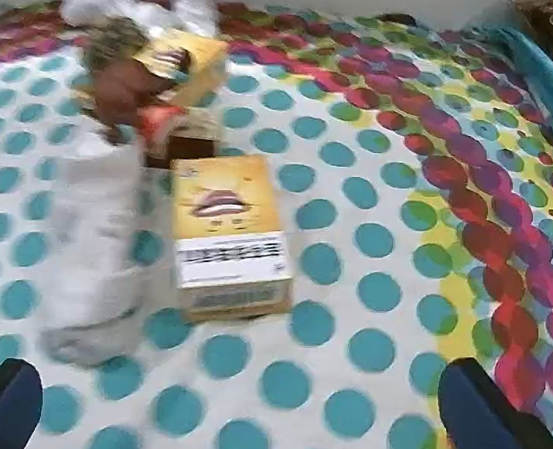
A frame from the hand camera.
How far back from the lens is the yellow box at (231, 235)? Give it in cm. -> 22.2 cm.
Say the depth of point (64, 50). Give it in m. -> 0.371 m.
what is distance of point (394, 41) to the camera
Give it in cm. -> 41.4 cm.
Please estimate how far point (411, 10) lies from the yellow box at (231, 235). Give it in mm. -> 346 mm.
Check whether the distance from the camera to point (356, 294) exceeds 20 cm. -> Yes.
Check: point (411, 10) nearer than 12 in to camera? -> No.
